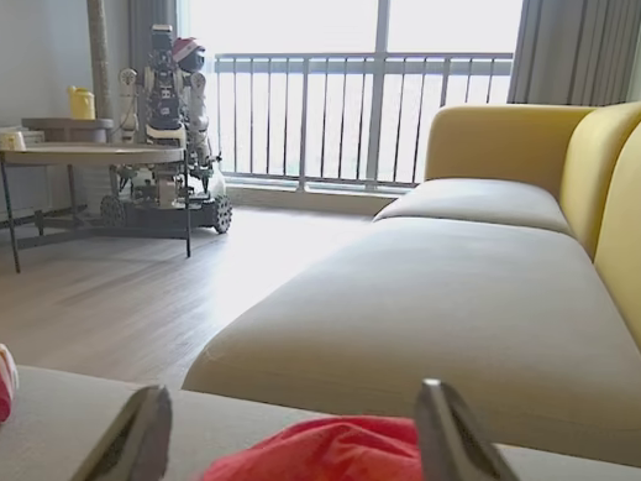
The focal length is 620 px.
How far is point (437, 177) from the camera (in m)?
2.71
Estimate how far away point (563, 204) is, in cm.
211.1
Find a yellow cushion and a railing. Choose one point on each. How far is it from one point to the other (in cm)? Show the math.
Yellow cushion: pixel (604, 131), depth ≈ 160.5 cm
Railing: pixel (318, 113), depth ≈ 379.1 cm
Difference across the image ≈ 94.2 cm
Depth difference = 379.1 - 160.5 = 218.6 cm
Total distance = sqrt(difference across the image^2 + depth difference^2) = sqrt(94.2^2 + 218.6^2) = 238.0 cm
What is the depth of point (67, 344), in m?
1.67
